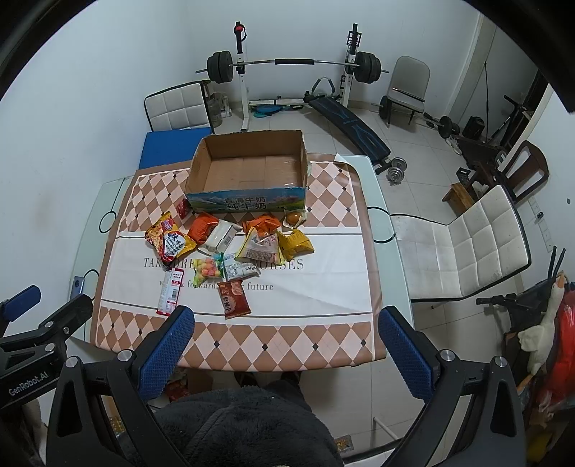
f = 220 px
[request] Which object lies further away from the lens, the spot at pixel [262, 123] or the spot at pixel [444, 190]? Reply in plain English.
[reply] The more distant is the spot at pixel [262, 123].
[request] Do you think the spot at pixel [251, 382] or the spot at pixel [442, 193] is closer to the camera? Reply in plain English.
[reply] The spot at pixel [251, 382] is in front.
[request] Can you measure the spot at pixel [410, 143] to the spot at pixel [428, 93]? Use m. Reply in plain English.
[reply] Roughly 0.81 m in a straight line.
[request] I need to know: is the spot at pixel [428, 93] over 0.8 m from the camera? Return a boolean.
[reply] true
